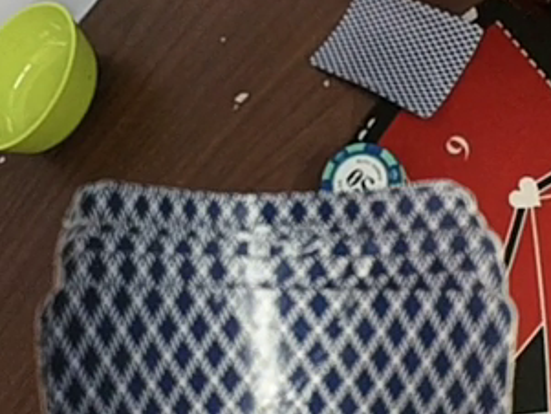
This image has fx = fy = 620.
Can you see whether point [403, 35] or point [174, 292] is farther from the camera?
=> point [403, 35]
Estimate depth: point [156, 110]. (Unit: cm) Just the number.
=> 39.7
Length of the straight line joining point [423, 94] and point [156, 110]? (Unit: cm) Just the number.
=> 17.7
